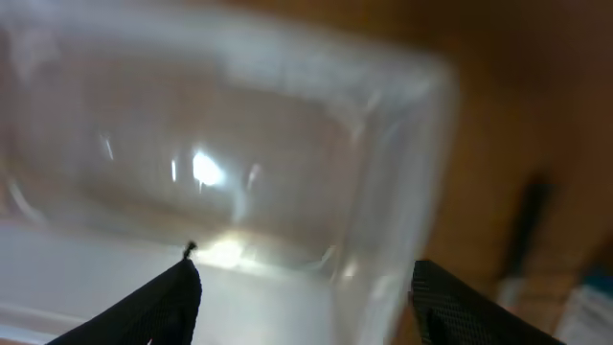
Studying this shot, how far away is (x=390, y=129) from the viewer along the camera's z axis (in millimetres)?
245

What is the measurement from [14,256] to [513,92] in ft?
1.447

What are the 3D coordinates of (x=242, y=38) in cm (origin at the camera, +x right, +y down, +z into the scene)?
(-4.6, -10.1, 23.5)

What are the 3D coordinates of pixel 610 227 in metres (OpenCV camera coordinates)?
(0.253, 0.046, 0.254)

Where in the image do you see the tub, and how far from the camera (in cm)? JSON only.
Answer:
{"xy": [402, 192], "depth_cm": 25.3}

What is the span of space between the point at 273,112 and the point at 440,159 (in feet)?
0.452

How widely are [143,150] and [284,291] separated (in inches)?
6.64

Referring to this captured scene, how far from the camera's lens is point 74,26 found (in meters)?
0.237

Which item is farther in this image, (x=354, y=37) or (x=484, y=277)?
(x=484, y=277)

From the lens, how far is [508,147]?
24.5cm

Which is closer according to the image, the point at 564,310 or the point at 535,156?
the point at 535,156

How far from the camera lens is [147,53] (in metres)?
0.239

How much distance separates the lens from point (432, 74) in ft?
0.776

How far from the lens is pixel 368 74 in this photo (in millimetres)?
238

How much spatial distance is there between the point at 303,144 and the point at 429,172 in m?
0.104

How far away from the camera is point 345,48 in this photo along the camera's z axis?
0.771 ft

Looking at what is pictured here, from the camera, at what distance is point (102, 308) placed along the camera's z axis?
0.280 meters
